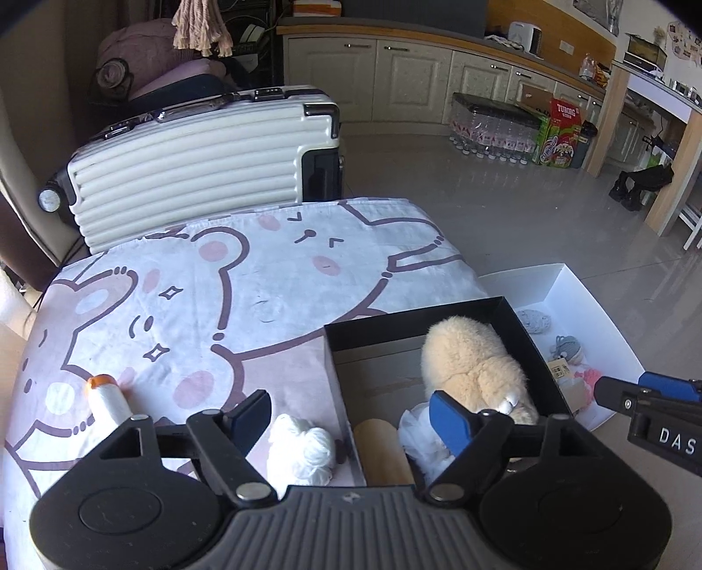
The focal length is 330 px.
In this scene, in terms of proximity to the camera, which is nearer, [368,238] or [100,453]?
[100,453]

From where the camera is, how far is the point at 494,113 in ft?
3.44

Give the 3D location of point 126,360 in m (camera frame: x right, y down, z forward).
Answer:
(-0.275, 0.048, 0.332)

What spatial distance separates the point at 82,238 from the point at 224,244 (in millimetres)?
355

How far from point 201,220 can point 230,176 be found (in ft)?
0.29

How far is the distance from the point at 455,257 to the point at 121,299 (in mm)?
507

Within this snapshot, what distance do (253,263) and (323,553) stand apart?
1.427 feet

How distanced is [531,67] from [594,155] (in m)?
0.61

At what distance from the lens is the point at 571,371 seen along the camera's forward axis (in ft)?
1.71

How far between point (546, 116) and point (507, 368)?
59.04 inches

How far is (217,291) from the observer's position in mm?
406

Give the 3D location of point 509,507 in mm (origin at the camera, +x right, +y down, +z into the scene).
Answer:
(31, 37, 52)

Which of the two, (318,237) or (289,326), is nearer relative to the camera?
(289,326)

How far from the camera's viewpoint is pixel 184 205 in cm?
47.2

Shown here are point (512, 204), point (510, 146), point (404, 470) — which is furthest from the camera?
point (510, 146)

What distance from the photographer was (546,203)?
101.6 cm

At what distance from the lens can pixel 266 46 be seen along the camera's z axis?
82.5 cm

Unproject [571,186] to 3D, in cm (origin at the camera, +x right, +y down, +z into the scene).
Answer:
(102.8, -63.2, 118.3)

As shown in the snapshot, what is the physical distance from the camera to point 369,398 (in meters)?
0.32

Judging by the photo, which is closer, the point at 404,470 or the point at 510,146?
the point at 404,470

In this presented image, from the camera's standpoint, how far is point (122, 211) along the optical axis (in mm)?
432

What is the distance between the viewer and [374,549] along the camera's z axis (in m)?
0.05

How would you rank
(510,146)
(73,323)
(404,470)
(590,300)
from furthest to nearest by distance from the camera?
(510,146), (590,300), (73,323), (404,470)
